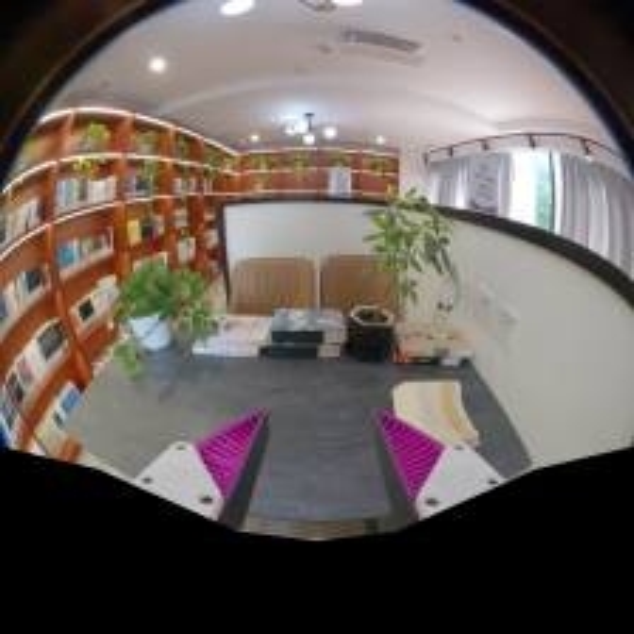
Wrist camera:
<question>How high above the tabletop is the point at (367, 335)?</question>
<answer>about 8.2 cm</answer>
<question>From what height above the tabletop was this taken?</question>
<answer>about 42.6 cm</answer>
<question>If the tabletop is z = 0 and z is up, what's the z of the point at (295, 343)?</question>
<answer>about 4.7 cm</answer>
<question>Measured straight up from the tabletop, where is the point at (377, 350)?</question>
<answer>about 3.5 cm</answer>
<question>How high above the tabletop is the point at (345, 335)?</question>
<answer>about 6.7 cm</answer>
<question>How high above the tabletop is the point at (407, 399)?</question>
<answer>about 4.4 cm</answer>
